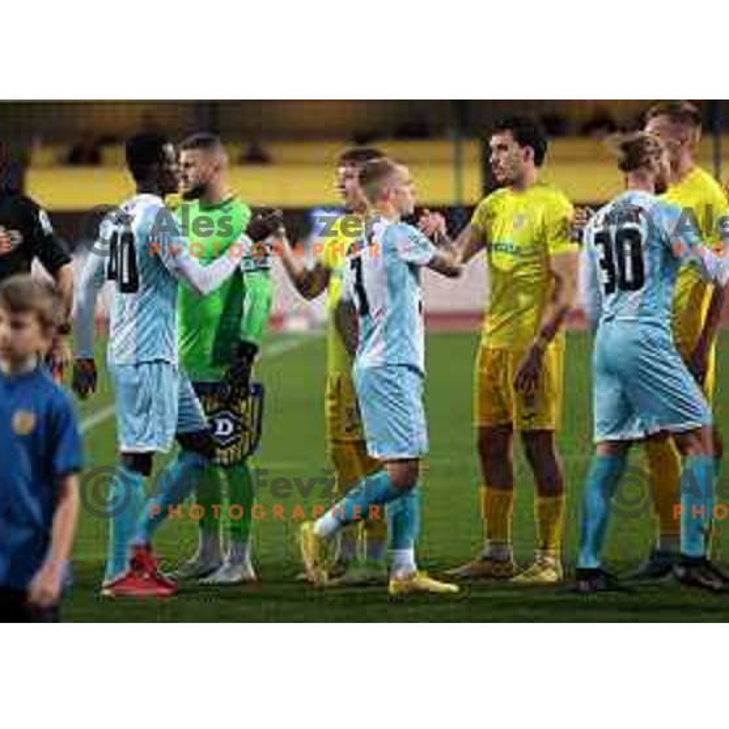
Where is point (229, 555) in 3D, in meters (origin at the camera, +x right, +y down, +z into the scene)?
(-0.53, 0.75, 19.14)

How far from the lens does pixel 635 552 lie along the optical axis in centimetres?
2031

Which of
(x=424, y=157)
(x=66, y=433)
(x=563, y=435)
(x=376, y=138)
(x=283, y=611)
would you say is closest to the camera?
(x=66, y=433)

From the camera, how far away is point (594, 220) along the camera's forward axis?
1806 cm

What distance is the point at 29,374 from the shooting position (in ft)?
44.1

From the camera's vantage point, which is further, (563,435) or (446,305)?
(446,305)

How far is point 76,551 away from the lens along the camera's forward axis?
20875 mm

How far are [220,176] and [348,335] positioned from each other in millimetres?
839

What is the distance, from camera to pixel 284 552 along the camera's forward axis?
20.7m

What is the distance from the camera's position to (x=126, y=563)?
1855 cm

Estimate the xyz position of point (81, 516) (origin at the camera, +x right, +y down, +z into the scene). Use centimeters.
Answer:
(-130, 70, 2255)

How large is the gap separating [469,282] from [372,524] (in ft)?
78.5

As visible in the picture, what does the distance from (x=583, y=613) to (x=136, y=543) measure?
1.89 meters

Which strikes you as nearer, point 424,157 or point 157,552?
point 157,552

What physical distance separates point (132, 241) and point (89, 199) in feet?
47.3

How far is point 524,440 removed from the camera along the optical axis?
18938 mm

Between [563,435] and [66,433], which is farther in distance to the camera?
[563,435]

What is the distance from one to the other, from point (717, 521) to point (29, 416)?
28.0 feet

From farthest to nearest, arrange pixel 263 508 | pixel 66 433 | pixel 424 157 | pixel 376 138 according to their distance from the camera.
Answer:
pixel 376 138 > pixel 424 157 > pixel 263 508 > pixel 66 433

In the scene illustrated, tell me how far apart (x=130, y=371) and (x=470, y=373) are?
19466mm

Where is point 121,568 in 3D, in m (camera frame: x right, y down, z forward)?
(-0.92, 0.77, 18.56)

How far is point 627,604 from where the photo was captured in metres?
17.9

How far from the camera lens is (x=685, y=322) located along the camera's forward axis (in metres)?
18.9
